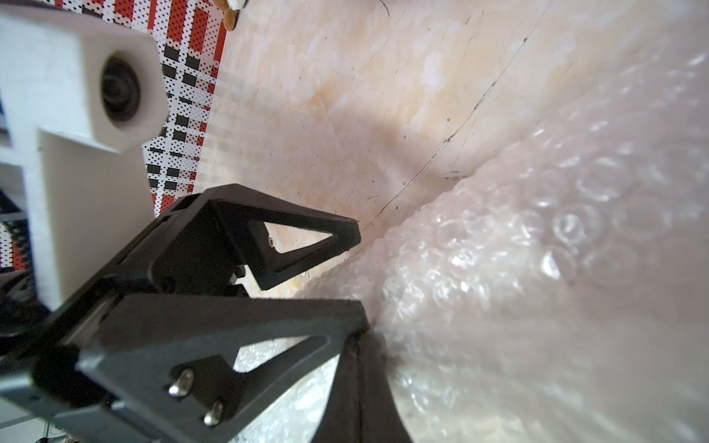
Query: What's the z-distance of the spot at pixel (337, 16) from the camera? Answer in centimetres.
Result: 22.6 centimetres
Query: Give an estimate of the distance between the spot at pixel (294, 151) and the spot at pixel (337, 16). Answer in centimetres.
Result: 12.1 centimetres
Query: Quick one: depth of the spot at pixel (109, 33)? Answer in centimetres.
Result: 7.1 centimetres
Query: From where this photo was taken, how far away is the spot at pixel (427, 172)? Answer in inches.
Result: 6.0 inches
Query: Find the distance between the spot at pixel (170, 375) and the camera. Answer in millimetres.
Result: 81 millimetres
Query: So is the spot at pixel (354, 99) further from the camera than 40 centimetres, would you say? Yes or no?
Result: No
